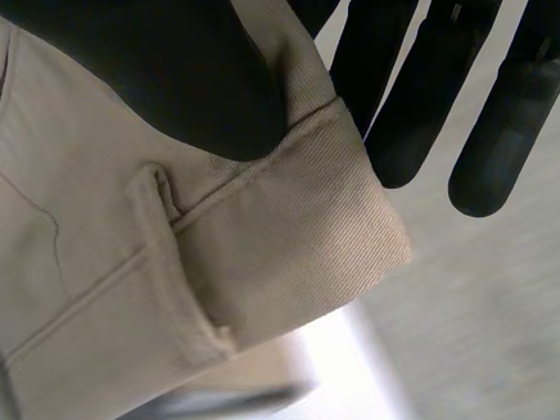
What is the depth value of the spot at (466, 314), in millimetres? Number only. 542
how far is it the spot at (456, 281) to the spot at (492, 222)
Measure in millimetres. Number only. 76
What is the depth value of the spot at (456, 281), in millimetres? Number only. 547
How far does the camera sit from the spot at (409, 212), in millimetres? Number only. 571
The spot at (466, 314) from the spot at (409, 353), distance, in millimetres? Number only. 81
